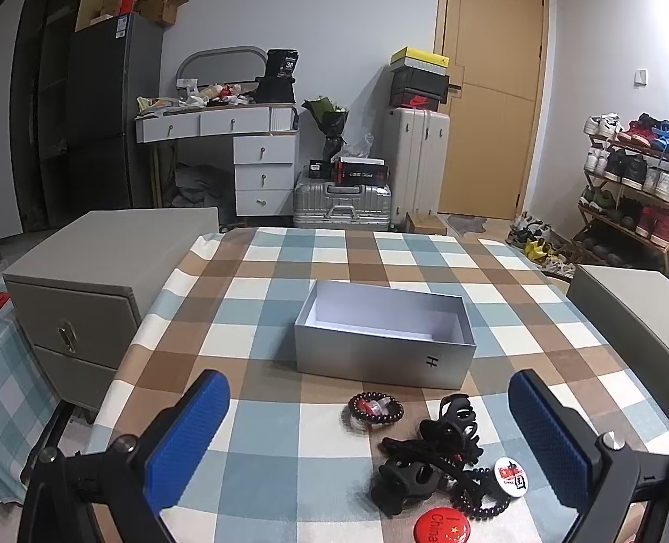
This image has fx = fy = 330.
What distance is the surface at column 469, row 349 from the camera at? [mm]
approximately 289 mm
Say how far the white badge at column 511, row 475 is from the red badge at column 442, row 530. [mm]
approximately 80 mm
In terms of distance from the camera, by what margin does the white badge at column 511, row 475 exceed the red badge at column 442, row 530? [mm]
approximately 31 mm
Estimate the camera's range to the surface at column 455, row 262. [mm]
approximately 606 mm
